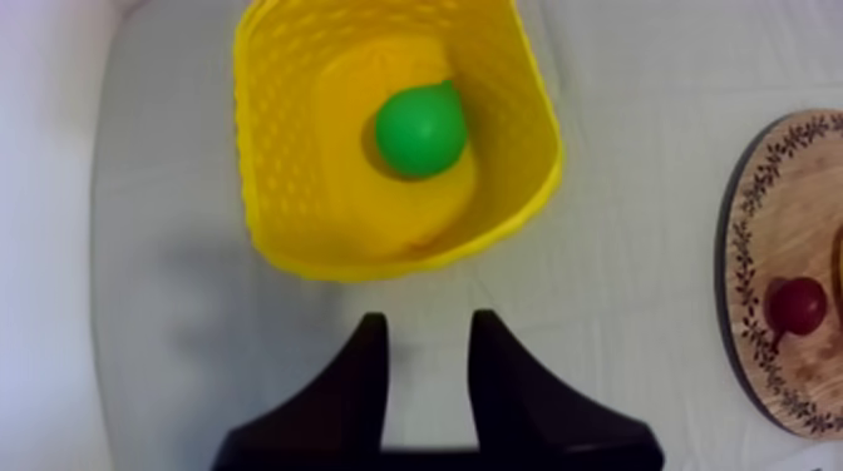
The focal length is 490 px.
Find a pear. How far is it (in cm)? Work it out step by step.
Pixel: (420, 129)
Endpoints: (410, 89), (431, 177)
Apparent size = √((431 - 410)² + (177 - 89)²) = 90 px
Actual size ≈ 6.7 cm
Depth = focal length × actual size / apparent size = 490 × 6.7 / 90 = 36.5 cm
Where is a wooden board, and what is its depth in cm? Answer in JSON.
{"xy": [753, 238], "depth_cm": 34.6}
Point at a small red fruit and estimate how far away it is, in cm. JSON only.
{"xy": [797, 306], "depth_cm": 30.7}
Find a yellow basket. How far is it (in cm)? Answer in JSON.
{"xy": [270, 188], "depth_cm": 30.2}
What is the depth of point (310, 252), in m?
0.300
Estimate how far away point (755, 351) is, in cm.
33.1
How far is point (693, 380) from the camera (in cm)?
34.5
